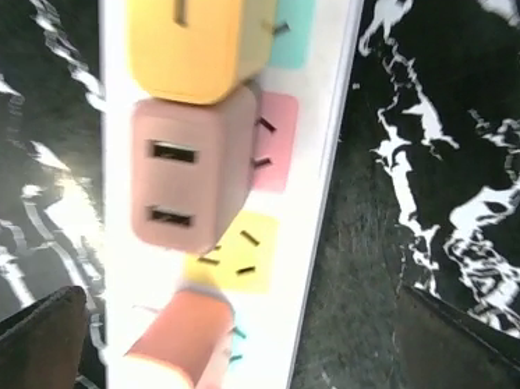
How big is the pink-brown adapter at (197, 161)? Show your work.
Real size ≈ 4.0 cm
Edges: (197, 106), (197, 255)
Apparent size = 255 - 106 = 149 px
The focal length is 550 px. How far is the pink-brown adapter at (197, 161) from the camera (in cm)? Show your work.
Distance = focal length × real size / apparent size = 550 × 4.0 / 149 = 14.8 cm
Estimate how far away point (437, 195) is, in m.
0.201
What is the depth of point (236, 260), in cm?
19.8
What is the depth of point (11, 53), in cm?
21.7
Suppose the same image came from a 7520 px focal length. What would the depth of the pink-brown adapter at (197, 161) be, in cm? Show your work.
Distance = focal length × real size / apparent size = 7520 × 4.0 / 149 = 201.9 cm
